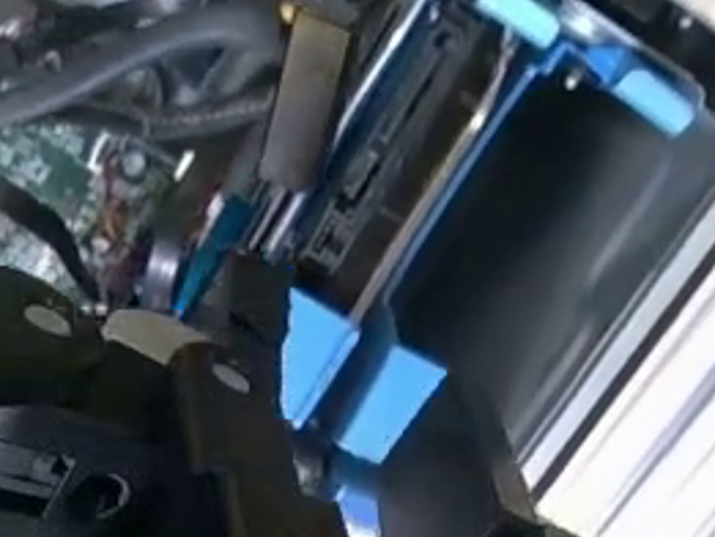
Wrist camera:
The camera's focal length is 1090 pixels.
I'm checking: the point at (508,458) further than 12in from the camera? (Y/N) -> N.
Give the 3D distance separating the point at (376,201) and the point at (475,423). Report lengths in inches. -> 3.6in.
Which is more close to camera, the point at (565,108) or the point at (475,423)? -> The point at (475,423).
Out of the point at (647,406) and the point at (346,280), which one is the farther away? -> The point at (647,406).
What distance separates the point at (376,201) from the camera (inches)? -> 8.9in.
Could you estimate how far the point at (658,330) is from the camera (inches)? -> 8.7in.
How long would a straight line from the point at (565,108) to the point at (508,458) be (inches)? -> 8.3in.
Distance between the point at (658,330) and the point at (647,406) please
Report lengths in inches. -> 7.8in.
